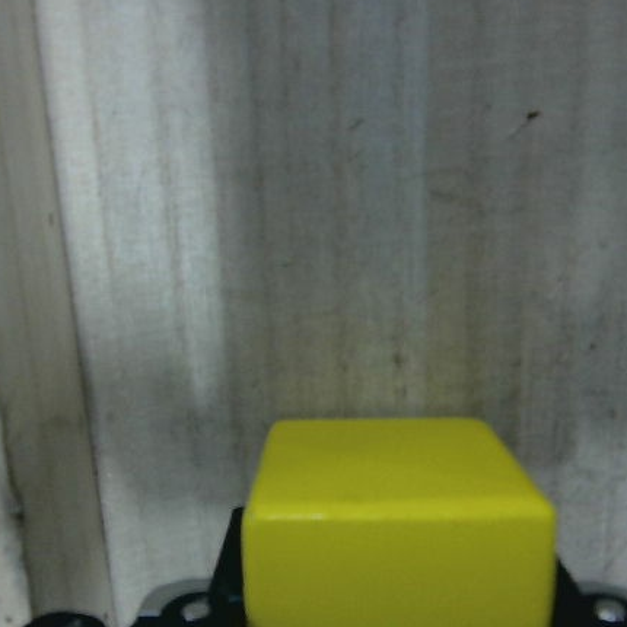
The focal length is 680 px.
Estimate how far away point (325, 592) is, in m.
0.113
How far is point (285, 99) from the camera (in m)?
0.141
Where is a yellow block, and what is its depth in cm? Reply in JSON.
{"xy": [400, 559], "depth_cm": 11.2}
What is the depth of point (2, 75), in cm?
13.0
